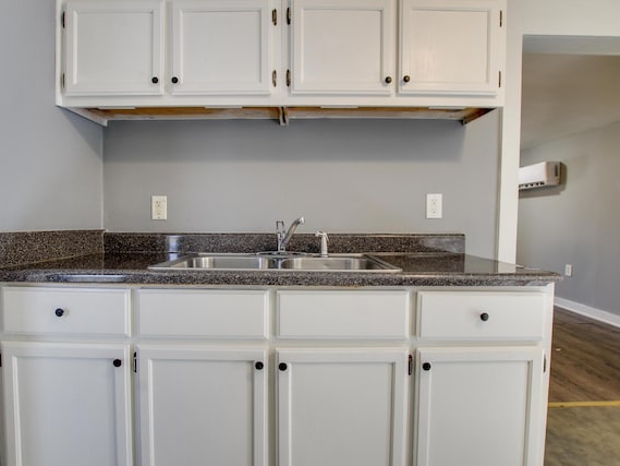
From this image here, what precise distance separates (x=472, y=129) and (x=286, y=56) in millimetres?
934

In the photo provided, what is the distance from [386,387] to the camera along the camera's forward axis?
105cm

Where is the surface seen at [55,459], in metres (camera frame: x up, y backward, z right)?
(-0.71, -1.04, -0.80)

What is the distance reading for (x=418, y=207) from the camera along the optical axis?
163cm

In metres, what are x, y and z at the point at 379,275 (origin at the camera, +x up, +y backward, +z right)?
(-0.13, -1.03, 0.21)

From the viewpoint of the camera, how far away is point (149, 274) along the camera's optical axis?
1.00 m

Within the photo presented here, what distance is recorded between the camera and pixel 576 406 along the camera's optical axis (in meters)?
1.89

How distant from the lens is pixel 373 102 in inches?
52.5

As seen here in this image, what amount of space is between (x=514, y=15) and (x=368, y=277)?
57.2 inches

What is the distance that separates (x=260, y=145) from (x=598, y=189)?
3922 mm

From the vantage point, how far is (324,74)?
130 centimetres

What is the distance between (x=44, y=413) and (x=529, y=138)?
514 centimetres

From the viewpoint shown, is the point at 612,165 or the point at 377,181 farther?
the point at 612,165

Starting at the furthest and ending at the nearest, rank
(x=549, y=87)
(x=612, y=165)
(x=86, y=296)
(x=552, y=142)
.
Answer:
(x=552, y=142) > (x=612, y=165) > (x=549, y=87) > (x=86, y=296)

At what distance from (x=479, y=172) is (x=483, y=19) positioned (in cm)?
63

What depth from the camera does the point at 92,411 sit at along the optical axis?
1.03m

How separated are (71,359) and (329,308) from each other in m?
0.81

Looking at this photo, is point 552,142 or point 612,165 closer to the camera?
point 612,165

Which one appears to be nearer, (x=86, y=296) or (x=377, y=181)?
(x=86, y=296)

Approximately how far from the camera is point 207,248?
5.17ft

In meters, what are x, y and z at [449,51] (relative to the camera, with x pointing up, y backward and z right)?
(0.69, -1.32, 0.53)

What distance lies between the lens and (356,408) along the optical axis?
104 cm

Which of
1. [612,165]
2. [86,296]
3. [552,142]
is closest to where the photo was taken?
[86,296]
